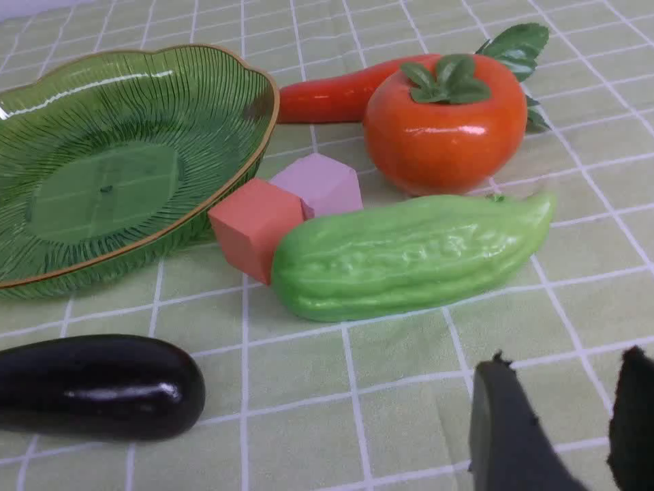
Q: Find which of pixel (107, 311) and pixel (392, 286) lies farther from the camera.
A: Farther: pixel (107, 311)
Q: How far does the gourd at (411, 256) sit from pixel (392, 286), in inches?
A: roughly 0.6 inches
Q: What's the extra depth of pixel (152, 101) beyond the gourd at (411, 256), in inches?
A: 7.7 inches behind.
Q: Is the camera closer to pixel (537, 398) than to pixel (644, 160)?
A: Yes
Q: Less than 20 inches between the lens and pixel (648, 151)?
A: Yes
